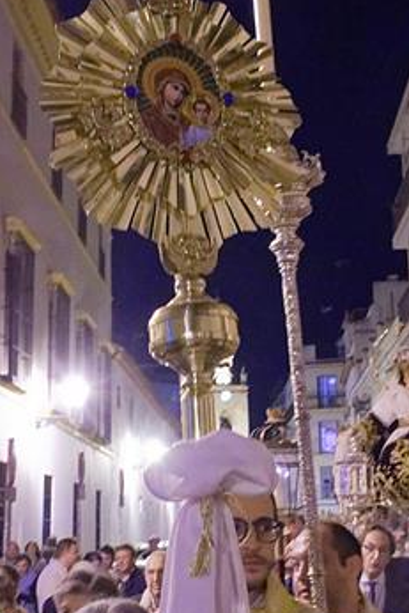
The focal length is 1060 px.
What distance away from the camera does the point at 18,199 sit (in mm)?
14328

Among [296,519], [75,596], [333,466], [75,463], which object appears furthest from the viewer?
[75,463]

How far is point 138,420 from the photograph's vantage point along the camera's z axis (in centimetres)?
3513

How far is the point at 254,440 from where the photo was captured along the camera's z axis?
151 cm

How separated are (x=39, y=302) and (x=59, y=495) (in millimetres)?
3784

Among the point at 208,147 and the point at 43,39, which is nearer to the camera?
the point at 208,147

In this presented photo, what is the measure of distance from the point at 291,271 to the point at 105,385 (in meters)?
22.5

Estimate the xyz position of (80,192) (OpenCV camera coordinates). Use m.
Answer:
(-0.26, -0.24, 2.21)

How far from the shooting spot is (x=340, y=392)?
2101cm

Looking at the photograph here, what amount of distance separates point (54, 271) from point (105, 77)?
14.9 meters

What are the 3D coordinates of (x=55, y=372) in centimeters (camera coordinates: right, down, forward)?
(-244, 108, 1753)

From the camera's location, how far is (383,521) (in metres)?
4.99

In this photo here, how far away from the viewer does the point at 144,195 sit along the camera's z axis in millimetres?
2282

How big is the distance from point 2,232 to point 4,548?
12.7 ft

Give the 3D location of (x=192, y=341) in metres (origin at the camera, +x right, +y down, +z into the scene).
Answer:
(-0.02, 0.07, 2.14)

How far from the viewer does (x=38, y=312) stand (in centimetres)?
1588

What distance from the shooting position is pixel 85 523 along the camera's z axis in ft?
71.2

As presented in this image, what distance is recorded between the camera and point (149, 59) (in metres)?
2.20

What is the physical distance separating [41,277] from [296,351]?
13.6 m

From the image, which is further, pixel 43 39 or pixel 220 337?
pixel 43 39

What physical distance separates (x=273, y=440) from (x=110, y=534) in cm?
2278

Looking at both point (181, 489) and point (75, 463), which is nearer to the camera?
point (181, 489)

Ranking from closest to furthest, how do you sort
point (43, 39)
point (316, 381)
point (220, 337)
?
point (220, 337), point (43, 39), point (316, 381)
